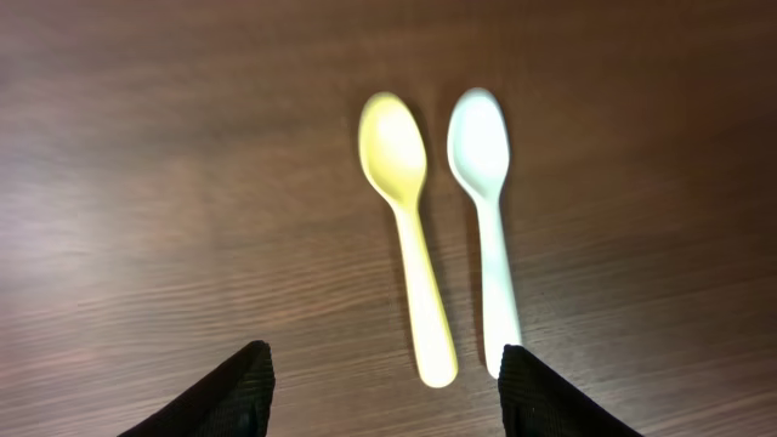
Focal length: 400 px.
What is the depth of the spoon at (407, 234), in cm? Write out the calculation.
True span ≈ 16.4 cm
Opposite edges: (380, 94), (438, 387)
Span in pixels = sqrt((438 - 380)^2 + (387 - 94)^2) = 299 px
Depth = focal length * true span / span in pixels = 400 * 16.4 / 299 = 21.9 cm
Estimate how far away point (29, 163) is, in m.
0.196
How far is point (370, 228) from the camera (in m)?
0.216
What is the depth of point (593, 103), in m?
0.224
